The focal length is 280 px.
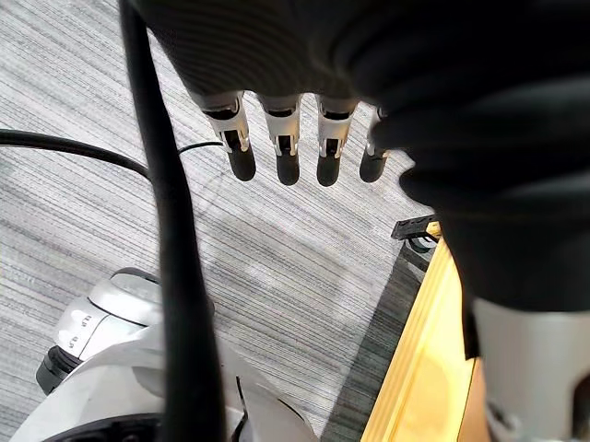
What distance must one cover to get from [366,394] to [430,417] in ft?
0.711

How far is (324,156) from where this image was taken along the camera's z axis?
167 millimetres

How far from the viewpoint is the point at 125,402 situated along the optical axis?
0.125 meters

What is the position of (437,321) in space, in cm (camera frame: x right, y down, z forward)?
(25.1, 17.3, 52.7)

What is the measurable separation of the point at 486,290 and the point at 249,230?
1.882 feet

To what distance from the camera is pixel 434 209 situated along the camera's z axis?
7.0cm

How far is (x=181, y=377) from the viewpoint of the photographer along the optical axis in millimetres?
75

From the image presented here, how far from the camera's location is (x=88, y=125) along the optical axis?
52.7 cm

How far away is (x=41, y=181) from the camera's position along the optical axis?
0.493 metres

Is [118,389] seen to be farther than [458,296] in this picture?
No

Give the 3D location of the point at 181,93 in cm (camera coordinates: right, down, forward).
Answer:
(-26.3, -29.2, 59.6)

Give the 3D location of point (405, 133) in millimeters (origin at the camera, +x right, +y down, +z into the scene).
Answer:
(23, -22, 64)

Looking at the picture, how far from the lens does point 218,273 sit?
0.584 metres

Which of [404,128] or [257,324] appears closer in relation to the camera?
[404,128]

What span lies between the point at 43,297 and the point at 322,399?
58.4 cm

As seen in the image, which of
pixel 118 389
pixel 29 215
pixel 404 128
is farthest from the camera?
pixel 29 215

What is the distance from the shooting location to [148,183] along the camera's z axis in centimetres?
55.8

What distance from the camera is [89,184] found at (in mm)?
519

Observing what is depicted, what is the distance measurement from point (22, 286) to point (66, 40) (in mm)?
463

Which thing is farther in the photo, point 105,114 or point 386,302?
point 386,302

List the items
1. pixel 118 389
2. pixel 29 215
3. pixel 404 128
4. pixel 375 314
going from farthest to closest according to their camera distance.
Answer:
pixel 375 314 > pixel 29 215 > pixel 118 389 > pixel 404 128

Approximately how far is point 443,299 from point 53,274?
2.334ft

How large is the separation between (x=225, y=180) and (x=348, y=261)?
35.5cm
